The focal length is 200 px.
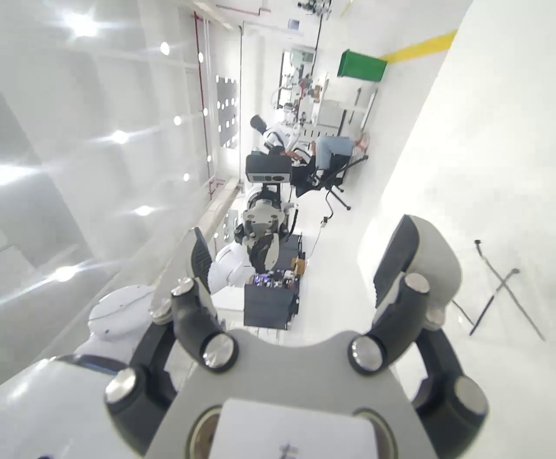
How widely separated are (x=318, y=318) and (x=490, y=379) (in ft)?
10.570

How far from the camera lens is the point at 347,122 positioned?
10.413 ft

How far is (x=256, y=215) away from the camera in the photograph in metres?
0.334

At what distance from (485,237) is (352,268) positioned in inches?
82.18

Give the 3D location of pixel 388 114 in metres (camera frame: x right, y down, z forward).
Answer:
(0.934, -0.998, 1.920)

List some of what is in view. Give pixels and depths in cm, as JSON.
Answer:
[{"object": "green bin", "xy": [361, 65], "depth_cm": 209.2}]

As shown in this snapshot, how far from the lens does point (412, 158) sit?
401 mm

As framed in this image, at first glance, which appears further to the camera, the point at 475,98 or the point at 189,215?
the point at 189,215

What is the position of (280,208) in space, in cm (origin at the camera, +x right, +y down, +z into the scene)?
(-2.7, -1.1, 37.5)

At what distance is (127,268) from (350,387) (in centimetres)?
616.7

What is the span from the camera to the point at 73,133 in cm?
323.7

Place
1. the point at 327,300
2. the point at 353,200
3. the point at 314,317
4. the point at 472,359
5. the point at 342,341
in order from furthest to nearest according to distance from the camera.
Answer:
the point at 314,317
the point at 327,300
the point at 353,200
the point at 472,359
the point at 342,341

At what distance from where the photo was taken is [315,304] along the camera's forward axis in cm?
336.9

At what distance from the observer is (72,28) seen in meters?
2.988

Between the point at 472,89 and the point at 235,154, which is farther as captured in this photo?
the point at 235,154

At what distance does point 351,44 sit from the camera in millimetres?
3525

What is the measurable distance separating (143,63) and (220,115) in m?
2.454

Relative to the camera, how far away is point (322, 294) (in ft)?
10.207
